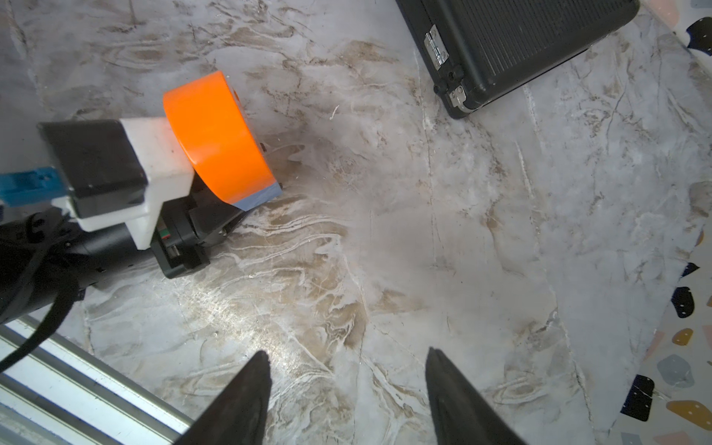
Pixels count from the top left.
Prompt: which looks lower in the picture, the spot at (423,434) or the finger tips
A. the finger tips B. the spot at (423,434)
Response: B.

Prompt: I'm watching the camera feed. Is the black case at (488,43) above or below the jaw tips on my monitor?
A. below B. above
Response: B.

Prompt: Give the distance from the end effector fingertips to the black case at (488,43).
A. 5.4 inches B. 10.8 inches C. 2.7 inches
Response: B.

